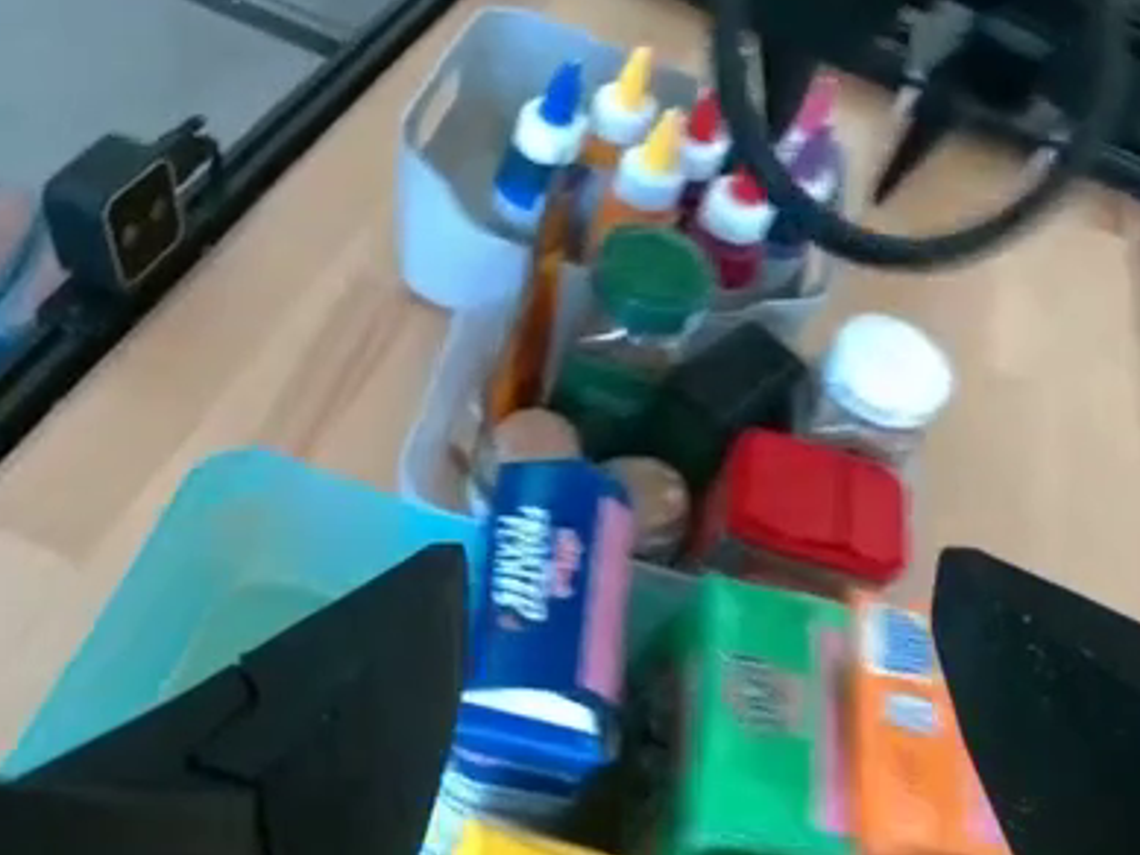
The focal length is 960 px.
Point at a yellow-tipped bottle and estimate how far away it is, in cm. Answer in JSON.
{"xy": [622, 109], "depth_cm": 40.4}
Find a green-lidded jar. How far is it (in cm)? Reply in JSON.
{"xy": [649, 276], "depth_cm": 33.5}
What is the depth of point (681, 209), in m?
0.407
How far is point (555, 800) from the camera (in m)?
0.224
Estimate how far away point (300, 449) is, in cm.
38.3
